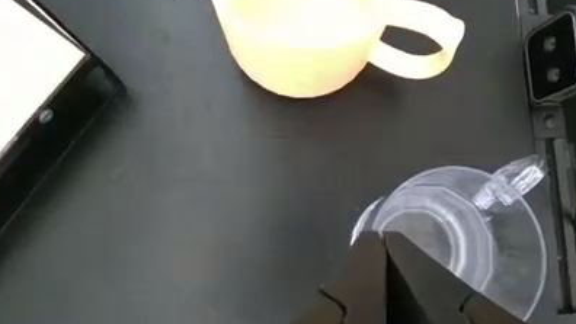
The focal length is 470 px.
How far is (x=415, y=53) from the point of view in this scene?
0.924ft

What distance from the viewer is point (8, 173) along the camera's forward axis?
9.37 inches

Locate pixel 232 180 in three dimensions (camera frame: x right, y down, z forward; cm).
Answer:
(-3.1, 1.1, 27.1)

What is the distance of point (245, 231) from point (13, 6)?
0.510ft

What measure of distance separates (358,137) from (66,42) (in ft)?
0.51

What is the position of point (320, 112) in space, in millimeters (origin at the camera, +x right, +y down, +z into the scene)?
(20, -29, 276)

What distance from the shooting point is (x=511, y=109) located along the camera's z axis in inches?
10.91

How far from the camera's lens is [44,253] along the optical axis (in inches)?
10.44

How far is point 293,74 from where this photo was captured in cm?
22.4

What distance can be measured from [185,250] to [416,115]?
0.505 ft

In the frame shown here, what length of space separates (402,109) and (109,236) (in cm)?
18.0

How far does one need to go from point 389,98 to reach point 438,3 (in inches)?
2.72

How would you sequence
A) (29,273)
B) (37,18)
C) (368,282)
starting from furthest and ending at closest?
(29,273), (37,18), (368,282)

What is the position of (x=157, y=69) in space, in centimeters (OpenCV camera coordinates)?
(-7.3, -5.3, 27.9)

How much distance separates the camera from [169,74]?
0.28 m

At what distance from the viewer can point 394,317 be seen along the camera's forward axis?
0.280 ft

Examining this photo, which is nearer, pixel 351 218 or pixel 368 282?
pixel 368 282

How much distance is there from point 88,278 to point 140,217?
0.137 feet

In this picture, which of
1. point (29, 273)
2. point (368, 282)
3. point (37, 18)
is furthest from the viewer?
point (29, 273)

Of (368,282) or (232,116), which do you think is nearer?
(368,282)

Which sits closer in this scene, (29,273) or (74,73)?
(74,73)

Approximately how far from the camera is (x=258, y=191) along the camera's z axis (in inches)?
10.64

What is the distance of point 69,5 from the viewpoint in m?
0.28
